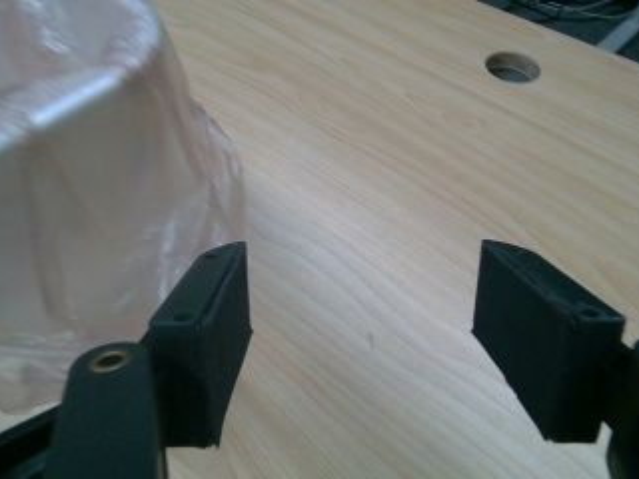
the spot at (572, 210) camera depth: 0.299 m
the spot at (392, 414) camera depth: 0.224 m
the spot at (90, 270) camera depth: 0.160 m
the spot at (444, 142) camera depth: 0.339 m
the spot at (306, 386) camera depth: 0.233 m
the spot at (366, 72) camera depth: 0.392 m
